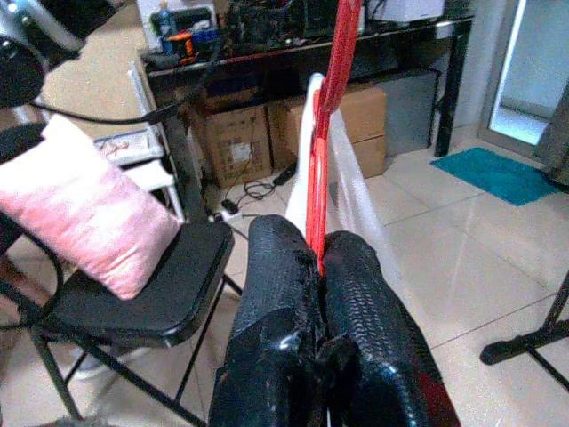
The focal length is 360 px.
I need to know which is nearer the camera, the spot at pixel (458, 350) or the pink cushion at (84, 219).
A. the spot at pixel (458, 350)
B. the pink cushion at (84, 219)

B

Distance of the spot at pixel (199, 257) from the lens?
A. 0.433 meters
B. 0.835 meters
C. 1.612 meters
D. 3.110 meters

B

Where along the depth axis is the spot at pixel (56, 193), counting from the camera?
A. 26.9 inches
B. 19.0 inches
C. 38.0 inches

A

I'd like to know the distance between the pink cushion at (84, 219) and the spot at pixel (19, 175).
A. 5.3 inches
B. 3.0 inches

A

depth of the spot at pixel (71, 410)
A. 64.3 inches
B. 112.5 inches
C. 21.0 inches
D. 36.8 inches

D

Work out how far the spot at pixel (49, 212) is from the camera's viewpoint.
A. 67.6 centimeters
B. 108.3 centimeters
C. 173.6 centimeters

A

